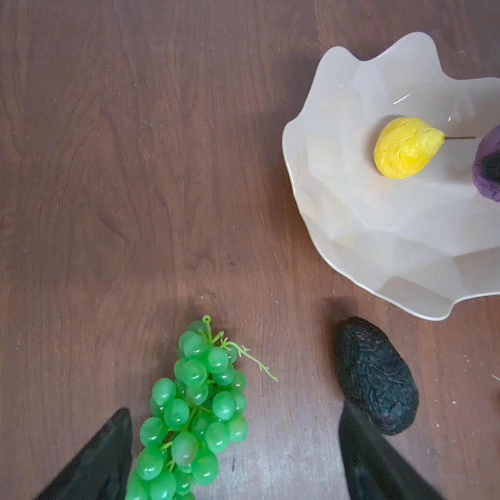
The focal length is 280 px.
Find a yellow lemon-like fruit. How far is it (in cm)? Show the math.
Position in the image: (409, 141)
Opposite edges: (381, 132), (427, 163)
Size in the image = √((427 - 381)² + (163 - 132)²) = 55 px
Physical size ≈ 5.2 cm
Distance from the camera = focal length × physical size / size in the image = 280 × 5.2 / 55 = 26.5 cm
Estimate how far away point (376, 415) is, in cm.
22.0
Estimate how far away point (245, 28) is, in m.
0.335
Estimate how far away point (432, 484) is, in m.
0.264
